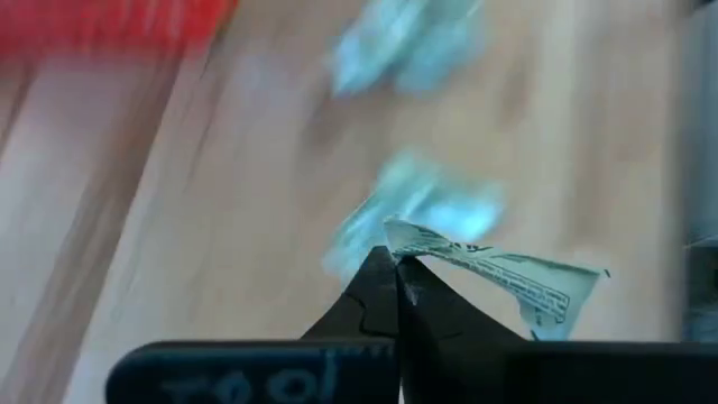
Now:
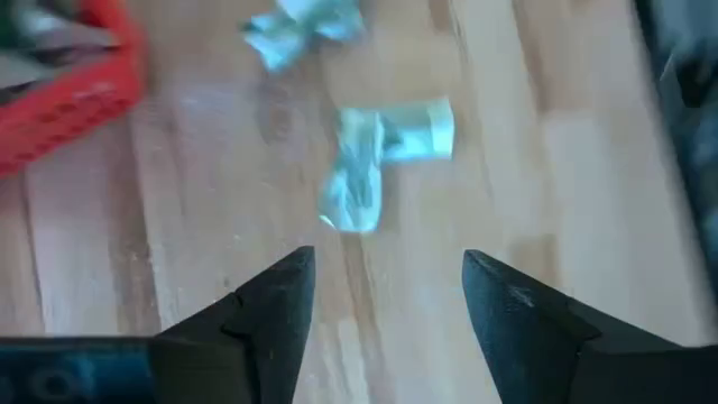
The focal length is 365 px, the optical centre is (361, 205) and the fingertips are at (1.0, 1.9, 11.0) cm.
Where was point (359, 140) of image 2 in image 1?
[402, 183]
